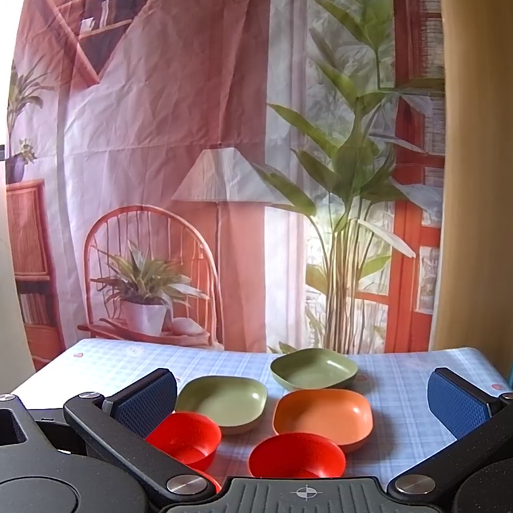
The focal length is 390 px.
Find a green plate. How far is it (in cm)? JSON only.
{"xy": [310, 367], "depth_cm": 77.7}
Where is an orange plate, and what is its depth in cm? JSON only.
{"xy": [339, 415], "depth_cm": 60.9}
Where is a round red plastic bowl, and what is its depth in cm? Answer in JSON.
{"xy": [289, 454], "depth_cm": 48.2}
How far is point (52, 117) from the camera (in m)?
0.88
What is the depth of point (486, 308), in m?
0.88
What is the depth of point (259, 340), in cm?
96.0
